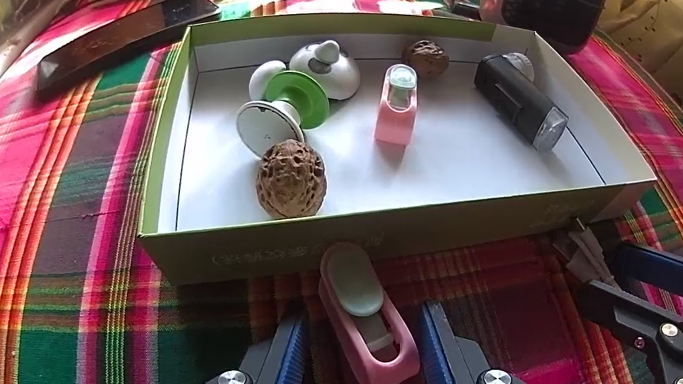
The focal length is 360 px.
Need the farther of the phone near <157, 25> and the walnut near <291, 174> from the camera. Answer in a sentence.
In this photo, of the phone near <157, 25> and the walnut near <291, 174>, the more distant one is the phone.
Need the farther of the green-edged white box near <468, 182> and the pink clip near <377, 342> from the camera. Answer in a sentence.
In this photo, of the green-edged white box near <468, 182> and the pink clip near <377, 342>, the more distant one is the green-edged white box.
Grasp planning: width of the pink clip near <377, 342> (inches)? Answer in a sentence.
The real-world width of the pink clip near <377, 342> is close to 0.8 inches.
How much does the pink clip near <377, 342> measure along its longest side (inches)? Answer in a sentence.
Lengthwise, the pink clip near <377, 342> comes in at around 1.9 inches.
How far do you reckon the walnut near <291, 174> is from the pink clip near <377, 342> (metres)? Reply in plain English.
Straight-line distance, the walnut near <291, 174> to the pink clip near <377, 342>: 0.064 metres.
